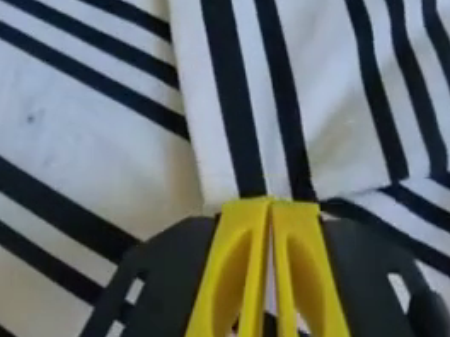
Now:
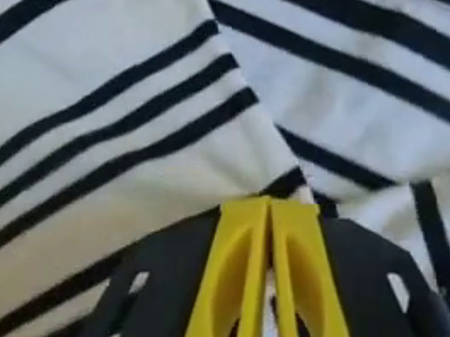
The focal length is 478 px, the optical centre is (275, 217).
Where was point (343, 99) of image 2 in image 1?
out of view
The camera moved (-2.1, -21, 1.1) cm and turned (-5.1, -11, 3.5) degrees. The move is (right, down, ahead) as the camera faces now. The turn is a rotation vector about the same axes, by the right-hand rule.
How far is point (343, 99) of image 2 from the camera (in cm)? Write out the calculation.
Same point in image 1: out of view, so can't triangulate
Depth ≈ 16.4 cm
